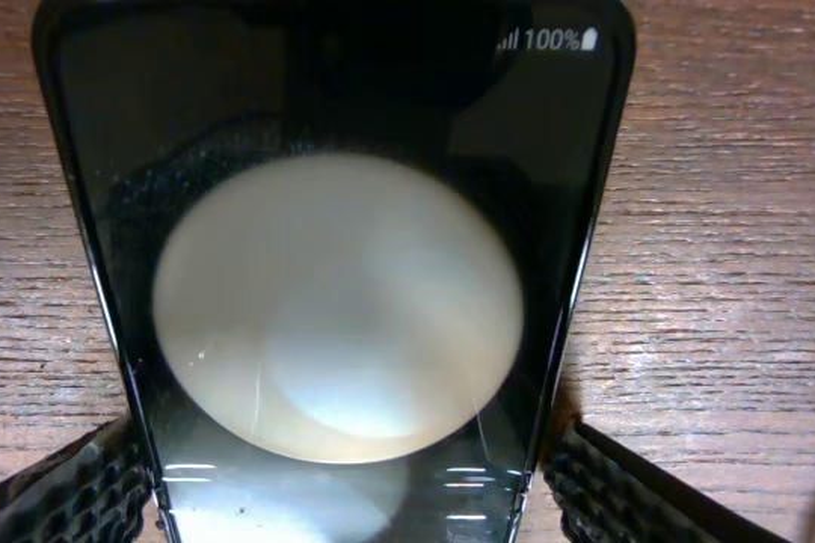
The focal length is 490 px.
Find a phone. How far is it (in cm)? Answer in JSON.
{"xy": [468, 89], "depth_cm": 6.3}
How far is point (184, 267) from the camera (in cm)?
7.2
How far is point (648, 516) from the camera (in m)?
0.071
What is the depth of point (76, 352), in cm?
8.9
